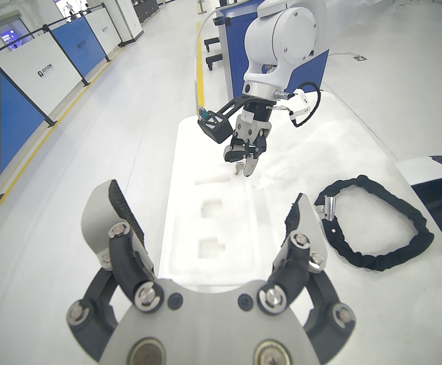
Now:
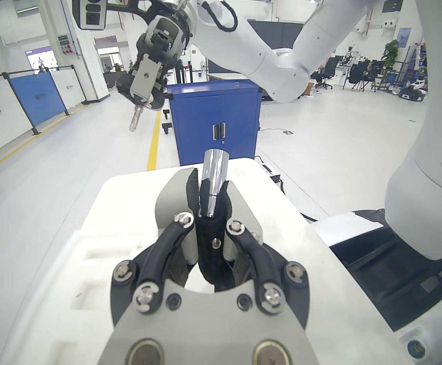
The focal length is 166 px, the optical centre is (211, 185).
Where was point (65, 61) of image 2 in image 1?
[95, 0]
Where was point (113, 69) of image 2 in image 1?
[140, 0]
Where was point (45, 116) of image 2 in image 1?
[90, 65]
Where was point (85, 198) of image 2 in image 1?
[147, 142]
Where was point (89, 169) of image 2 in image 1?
[143, 115]
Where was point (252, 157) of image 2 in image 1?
[317, 91]
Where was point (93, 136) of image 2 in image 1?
[138, 81]
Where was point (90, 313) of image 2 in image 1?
[212, 219]
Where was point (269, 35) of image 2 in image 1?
out of view
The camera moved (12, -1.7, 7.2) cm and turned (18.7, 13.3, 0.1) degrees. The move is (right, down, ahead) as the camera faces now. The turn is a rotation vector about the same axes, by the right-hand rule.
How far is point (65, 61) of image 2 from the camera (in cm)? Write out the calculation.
Same point in image 1: (95, 0)
Lens distortion: too large to triangulate
Depth by eye ≈ 434.7 cm
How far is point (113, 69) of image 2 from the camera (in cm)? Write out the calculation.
Same point in image 1: (140, 0)
Lens distortion: too large to triangulate
Depth by eye ≈ 607.8 cm
